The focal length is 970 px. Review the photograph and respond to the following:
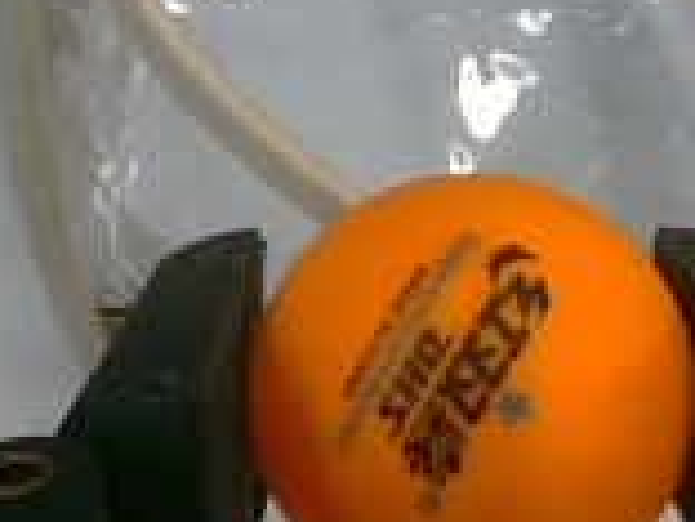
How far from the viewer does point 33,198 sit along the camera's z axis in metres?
0.210

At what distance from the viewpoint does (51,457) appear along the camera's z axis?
0.247ft

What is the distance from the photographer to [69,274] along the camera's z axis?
0.240 m

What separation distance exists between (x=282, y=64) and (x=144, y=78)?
0.050 meters

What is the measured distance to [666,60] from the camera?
0.347 meters

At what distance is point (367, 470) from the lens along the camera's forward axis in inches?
3.35

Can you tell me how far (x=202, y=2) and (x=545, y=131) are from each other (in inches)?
5.29

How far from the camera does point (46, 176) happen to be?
0.660 feet

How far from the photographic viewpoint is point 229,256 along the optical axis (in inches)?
4.12

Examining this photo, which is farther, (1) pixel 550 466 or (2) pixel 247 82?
(2) pixel 247 82

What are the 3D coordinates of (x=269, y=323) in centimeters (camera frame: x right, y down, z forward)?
(-0.8, 0.6, 9.6)

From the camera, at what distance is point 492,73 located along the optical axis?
350mm

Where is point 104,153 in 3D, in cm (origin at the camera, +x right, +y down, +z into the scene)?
(-8.5, -3.7, 35.1)

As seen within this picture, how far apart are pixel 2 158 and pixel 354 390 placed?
11.53 inches

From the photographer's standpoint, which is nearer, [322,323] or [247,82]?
[322,323]

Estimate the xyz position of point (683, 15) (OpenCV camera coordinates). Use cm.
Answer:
(12.2, -8.8, 35.2)

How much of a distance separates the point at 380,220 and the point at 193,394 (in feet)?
0.090

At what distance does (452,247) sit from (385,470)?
0.070 ft

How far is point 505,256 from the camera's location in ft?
0.289
